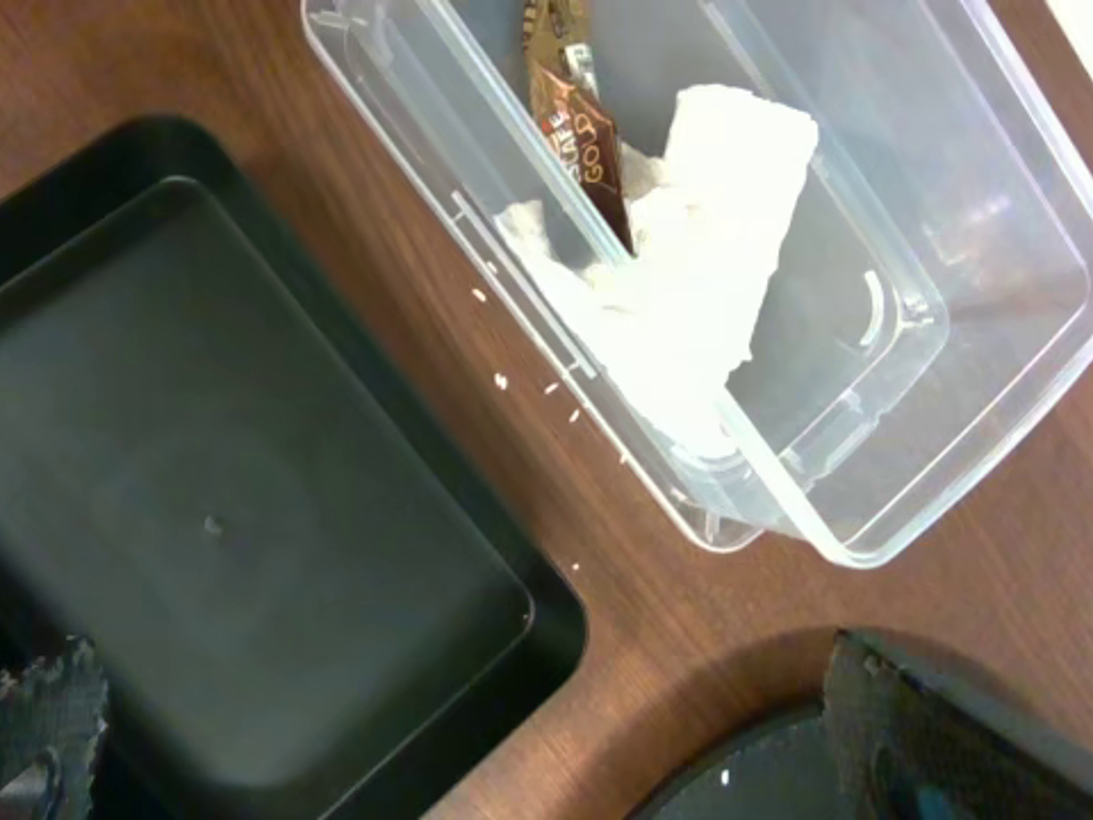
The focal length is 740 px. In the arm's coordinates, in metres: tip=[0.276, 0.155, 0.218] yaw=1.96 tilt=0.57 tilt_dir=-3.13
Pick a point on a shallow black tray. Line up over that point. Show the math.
Shallow black tray: at (92, 436)
Spot straight below the gripper: (343, 526)
Offset right in the image ~ -0.102 m
Offset up in the image ~ 0.036 m
Image right, in the arm's axes = (cos(yaw), sin(yaw)) = (cos(1.96), sin(1.96)) = (-0.379, 0.925)
Image up, in the arm's axes = (-sin(yaw), cos(yaw)) = (-0.925, -0.379)
Move = offset right * image right + offset up * image up = -0.102 * (-0.379, 0.925) + 0.036 * (-0.925, -0.379) = (0.005, -0.108) m
Goal = tip + move = (0.276, 0.155) + (0.005, -0.108) = (0.281, 0.047) m
Distance to move = sqrt(0.005**2 + (-0.108)**2) = 0.108 m
Already lined up (within 0.02 m)? 0.108 >= 0.02, so no
